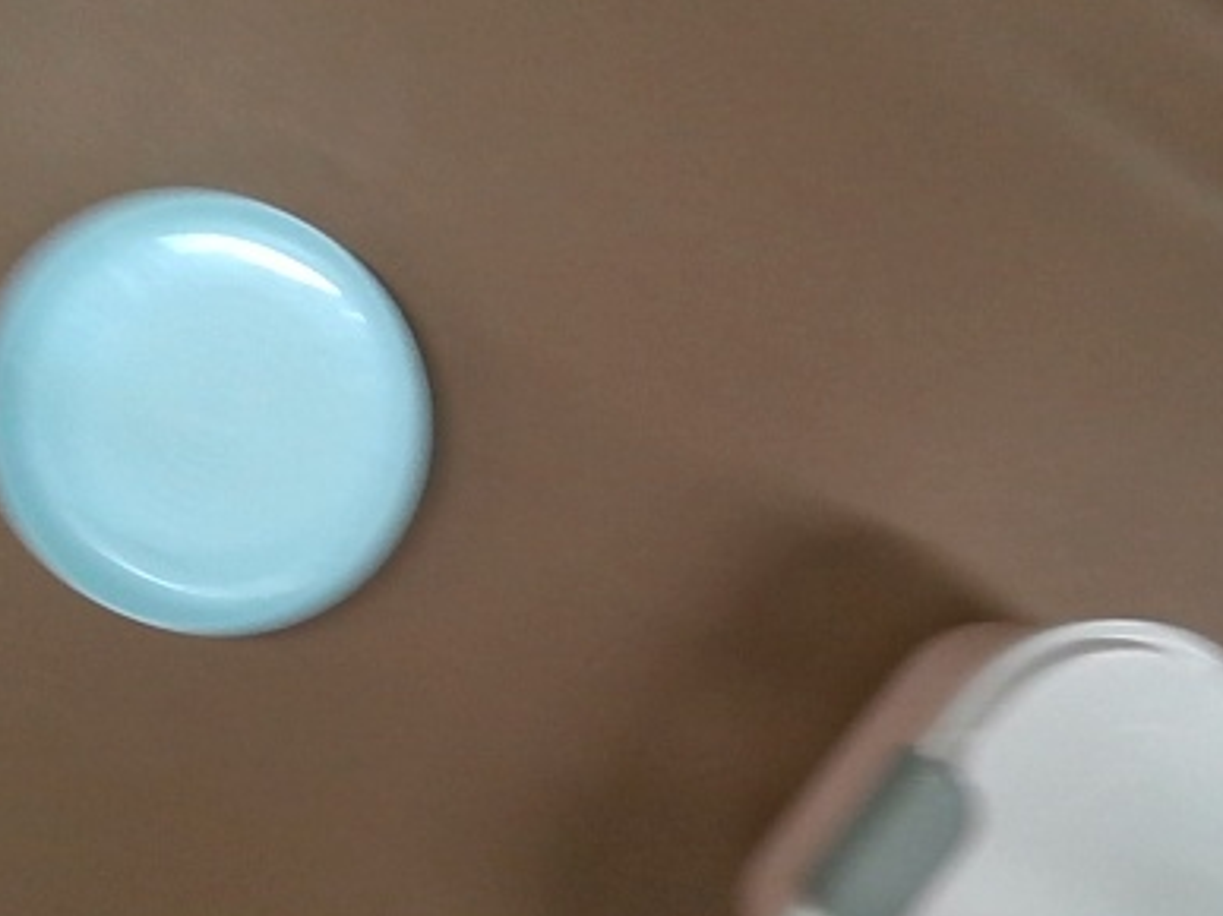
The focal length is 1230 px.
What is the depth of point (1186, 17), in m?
0.53
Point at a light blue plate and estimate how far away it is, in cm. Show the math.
Position in the image: (197, 396)
Edge pixels: (106, 605), (297, 223)
Span in pixels = √((297 − 106)² + (605 − 223)²) = 427 px
Physical span ≈ 18.4 cm
Depth = focal length × physical span / span in pixels = 1230 × 18.4 / 427 = 53.0 cm
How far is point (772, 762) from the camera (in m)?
0.57
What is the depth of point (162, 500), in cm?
53.2
